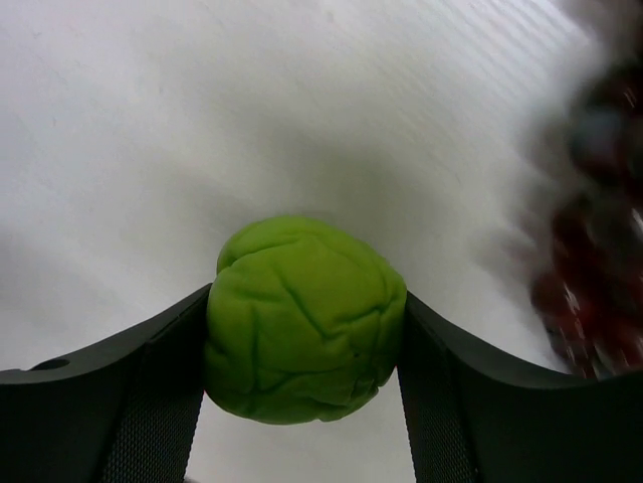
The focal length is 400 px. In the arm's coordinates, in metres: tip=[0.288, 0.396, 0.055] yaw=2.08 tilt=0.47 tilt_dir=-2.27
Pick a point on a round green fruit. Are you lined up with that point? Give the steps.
Round green fruit: at (306, 302)
Where the gripper would land: (305, 291)
Offset right in the image ≈ 0.009 m
Offset up in the image ≈ 0.020 m, after correcting for the viewing angle (in raw pixels, the point is below the landing spot)
Image right, in the arm's axes = (cos(yaw), sin(yaw)) = (cos(2.08), sin(2.08)) = (-0.487, 0.873)
Image up, in the arm's axes = (-sin(yaw), cos(yaw)) = (-0.873, -0.487)
Move = offset right × image right + offset up × image up = 0.009 × (-0.487, 0.873) + 0.020 × (-0.873, -0.487) = (-0.022, -0.002) m
Target = tip + move = (0.288, 0.396) + (-0.022, -0.002) = (0.266, 0.394) m
Distance to move = √((-0.022)² + (-0.002)²) = 0.022 m
Lined up (within 0.02 m)? 0.022 ≥ 0.02, so no
